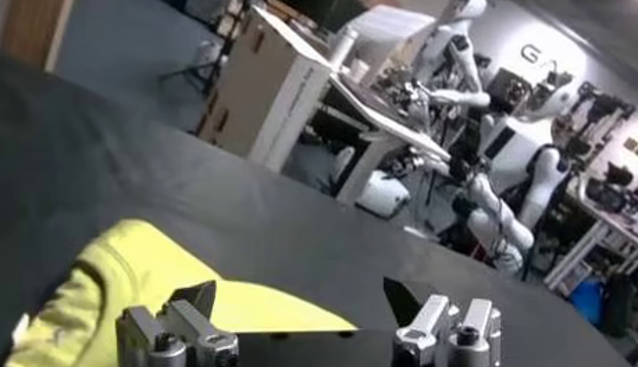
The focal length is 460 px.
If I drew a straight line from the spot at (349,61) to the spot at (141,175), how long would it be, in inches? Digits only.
69.9
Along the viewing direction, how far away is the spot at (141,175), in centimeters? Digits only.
47.3
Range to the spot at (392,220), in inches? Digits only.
130.2
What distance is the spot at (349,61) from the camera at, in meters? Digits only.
2.128
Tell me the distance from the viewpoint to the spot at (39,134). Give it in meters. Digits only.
0.436
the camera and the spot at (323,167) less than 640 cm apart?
Yep
